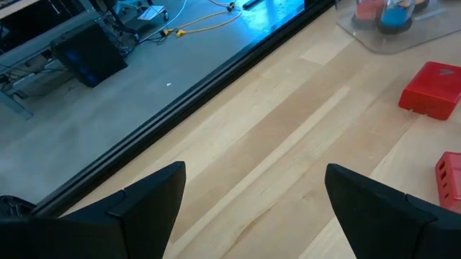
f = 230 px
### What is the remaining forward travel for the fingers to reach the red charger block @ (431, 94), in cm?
Something like 13.9 cm.

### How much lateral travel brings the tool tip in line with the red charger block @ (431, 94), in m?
Around 0.193 m to the right.

